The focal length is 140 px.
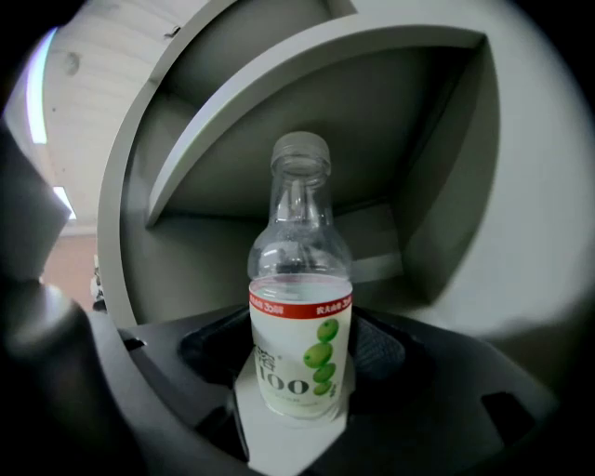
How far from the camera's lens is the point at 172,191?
0.271 ft

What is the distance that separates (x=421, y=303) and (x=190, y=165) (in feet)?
1.060

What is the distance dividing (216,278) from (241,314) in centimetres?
12.8

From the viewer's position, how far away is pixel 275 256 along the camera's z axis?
0.066 m

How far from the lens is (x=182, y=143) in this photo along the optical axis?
0.176 ft

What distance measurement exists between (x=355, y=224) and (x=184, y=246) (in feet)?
1.116

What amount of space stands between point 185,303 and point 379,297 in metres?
0.314

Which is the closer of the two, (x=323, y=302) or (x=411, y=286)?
(x=323, y=302)

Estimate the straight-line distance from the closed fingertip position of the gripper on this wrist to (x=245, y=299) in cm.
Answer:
13.5

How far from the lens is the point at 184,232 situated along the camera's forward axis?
13.8 centimetres

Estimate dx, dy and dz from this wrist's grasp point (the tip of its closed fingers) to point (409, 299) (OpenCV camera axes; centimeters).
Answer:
(20.2, 5.6, 9.4)

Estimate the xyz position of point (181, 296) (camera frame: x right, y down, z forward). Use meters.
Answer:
(-0.127, 0.062, 0.119)

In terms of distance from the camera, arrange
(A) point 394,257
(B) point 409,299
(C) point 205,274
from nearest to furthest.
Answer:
(C) point 205,274 < (B) point 409,299 < (A) point 394,257

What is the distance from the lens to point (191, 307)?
0.124 m

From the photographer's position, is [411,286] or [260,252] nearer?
[260,252]

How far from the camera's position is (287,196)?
0.074 m

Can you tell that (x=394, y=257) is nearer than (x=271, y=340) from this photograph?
No

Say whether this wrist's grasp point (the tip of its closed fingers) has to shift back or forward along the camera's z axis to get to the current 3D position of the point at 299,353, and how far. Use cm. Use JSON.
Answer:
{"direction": "back", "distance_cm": 5.0}

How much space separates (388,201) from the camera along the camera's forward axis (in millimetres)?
288

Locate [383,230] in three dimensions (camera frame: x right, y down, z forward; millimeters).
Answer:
(199, -20, 304)

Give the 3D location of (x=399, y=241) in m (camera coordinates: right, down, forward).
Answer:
(0.227, 0.006, 0.281)

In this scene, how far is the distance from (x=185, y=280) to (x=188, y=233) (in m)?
0.055

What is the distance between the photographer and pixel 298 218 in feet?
0.235

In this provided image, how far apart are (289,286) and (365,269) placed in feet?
1.063

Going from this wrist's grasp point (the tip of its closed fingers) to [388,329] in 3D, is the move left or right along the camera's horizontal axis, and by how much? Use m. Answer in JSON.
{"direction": "right", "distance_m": 0.046}

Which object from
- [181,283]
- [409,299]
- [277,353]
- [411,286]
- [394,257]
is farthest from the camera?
[394,257]

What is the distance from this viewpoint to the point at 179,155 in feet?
0.184
